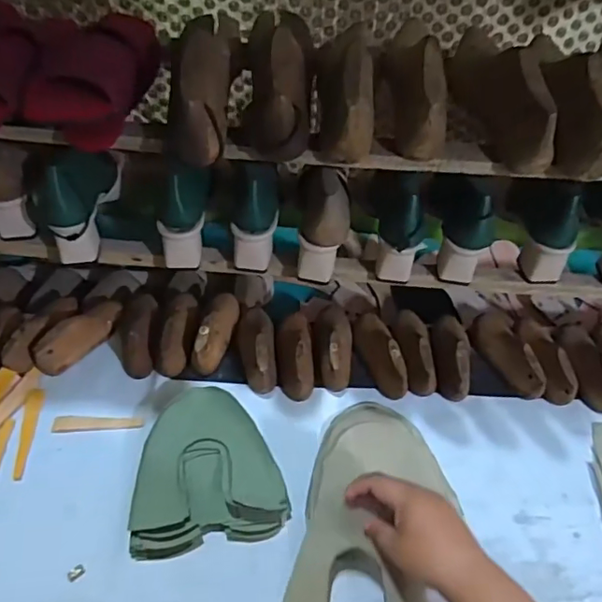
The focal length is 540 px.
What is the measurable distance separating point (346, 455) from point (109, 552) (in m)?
0.28

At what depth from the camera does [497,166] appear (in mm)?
580

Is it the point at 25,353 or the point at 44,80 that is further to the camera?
the point at 25,353

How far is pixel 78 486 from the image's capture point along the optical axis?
0.63 metres

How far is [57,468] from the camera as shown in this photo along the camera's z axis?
0.65 meters

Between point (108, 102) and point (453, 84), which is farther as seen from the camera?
point (453, 84)

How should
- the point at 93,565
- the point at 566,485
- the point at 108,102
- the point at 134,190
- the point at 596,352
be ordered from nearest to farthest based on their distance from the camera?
the point at 108,102 < the point at 93,565 < the point at 566,485 < the point at 596,352 < the point at 134,190

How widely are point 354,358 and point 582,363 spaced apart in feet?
1.02

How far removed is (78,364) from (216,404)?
0.711 feet

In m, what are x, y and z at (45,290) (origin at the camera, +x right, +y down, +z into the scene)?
(-0.407, -0.017, 0.856)

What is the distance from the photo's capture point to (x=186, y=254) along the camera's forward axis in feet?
2.25

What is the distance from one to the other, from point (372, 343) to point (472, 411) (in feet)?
0.53

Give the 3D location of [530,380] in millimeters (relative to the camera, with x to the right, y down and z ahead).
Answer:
(307, 107, 719)

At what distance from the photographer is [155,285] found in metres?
0.91

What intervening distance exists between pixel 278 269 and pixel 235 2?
1.328 ft

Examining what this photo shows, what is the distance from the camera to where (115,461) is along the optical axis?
657mm

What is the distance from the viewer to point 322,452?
0.66 metres

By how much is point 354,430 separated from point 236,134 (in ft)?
1.25

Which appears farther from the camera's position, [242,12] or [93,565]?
[242,12]

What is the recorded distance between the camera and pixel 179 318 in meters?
0.74

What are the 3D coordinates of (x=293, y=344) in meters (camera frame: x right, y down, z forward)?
(-0.009, 0.057, 0.708)

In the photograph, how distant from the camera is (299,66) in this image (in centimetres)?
56.9

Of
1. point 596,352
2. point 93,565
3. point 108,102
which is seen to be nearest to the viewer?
point 108,102
